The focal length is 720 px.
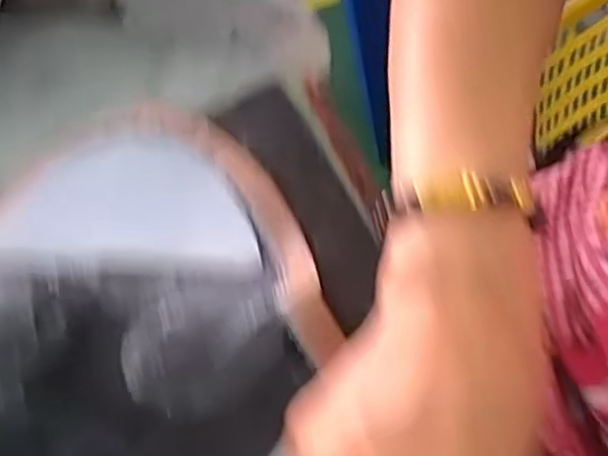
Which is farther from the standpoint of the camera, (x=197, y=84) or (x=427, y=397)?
(x=197, y=84)

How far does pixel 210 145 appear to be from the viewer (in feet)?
1.24

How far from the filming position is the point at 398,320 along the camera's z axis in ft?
0.77

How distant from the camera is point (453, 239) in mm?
238

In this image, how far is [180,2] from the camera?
44.1 cm

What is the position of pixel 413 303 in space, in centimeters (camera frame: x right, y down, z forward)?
(3.6, 2.5, 23.6)

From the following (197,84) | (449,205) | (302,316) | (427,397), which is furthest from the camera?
(197,84)

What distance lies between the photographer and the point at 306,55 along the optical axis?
0.42 meters

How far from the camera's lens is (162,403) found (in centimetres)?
30.4

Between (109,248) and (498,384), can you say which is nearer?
(498,384)

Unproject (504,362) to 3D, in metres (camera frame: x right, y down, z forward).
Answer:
(0.063, 0.042, 0.225)

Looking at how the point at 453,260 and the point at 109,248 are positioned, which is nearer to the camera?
the point at 453,260

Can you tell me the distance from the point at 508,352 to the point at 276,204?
0.16 metres

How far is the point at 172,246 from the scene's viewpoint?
0.35 meters

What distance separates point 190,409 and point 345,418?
98 millimetres

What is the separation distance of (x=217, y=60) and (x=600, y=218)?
236 mm

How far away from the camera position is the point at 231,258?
0.35 m

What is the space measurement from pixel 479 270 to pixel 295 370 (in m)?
0.10

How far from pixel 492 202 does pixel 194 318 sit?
147 mm

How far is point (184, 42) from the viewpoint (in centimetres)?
43.5

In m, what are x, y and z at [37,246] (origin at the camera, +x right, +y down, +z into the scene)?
(-0.134, 0.009, 0.361)

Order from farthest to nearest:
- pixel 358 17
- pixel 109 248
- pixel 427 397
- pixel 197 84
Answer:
pixel 358 17, pixel 197 84, pixel 109 248, pixel 427 397

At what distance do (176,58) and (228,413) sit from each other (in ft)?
0.74
